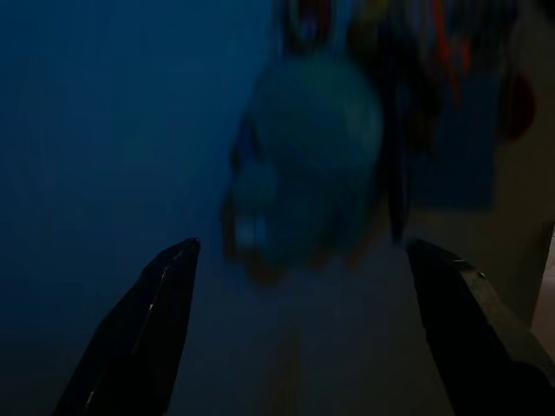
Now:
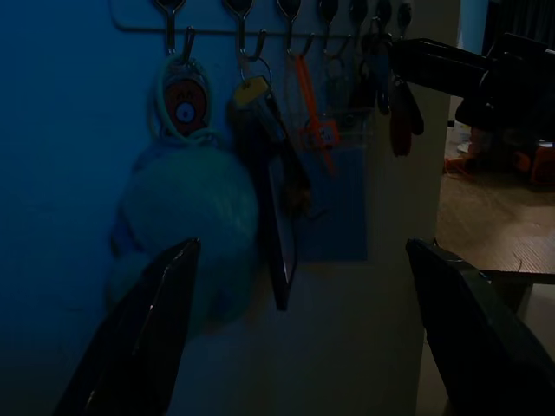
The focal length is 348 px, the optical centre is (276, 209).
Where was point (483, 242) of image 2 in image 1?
out of view
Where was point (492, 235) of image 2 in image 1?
out of view
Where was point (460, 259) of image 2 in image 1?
on the gripper
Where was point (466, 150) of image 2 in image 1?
out of view
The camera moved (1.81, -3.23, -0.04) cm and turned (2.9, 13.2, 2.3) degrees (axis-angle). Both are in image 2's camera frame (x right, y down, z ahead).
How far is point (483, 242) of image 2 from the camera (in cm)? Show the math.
Same point in image 1: out of view, so can't triangulate
Depth by eye ≈ 61.3 cm
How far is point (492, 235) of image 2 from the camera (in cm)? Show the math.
Same point in image 1: out of view, so can't triangulate
Depth by eye ≈ 63.4 cm
